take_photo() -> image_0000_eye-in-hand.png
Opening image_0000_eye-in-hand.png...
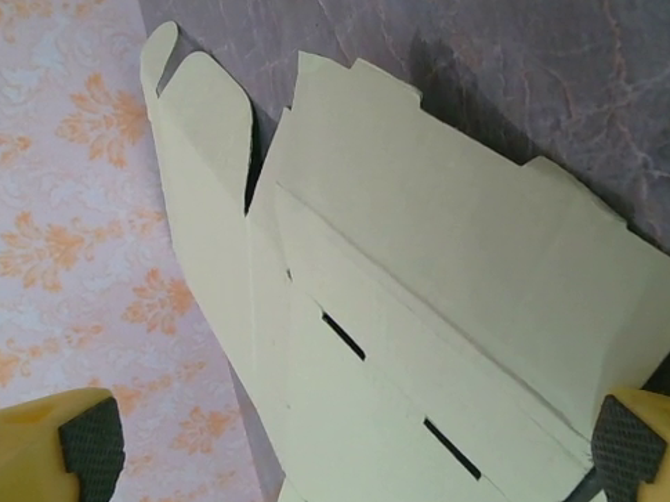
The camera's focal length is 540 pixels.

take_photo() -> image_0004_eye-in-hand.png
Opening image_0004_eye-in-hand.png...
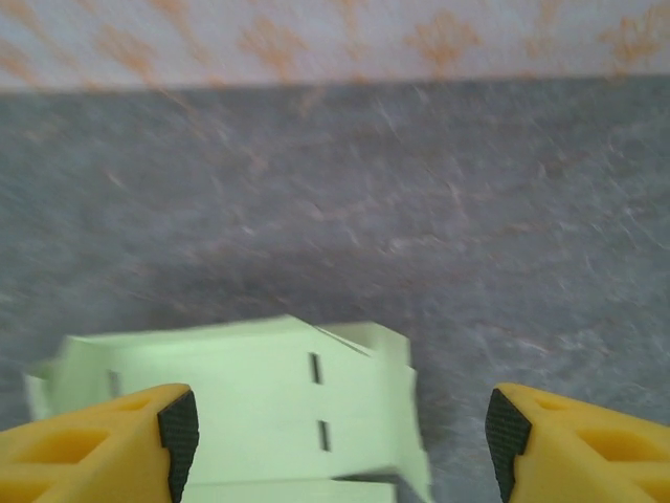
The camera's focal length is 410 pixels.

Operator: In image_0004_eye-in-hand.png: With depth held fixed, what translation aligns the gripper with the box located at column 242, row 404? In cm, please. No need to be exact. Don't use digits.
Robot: left: seven centimetres / down: fifteen centimetres
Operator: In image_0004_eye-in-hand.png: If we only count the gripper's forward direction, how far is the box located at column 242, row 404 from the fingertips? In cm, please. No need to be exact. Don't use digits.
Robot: fourteen centimetres
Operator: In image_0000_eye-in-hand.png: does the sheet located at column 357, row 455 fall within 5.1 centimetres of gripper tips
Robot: no
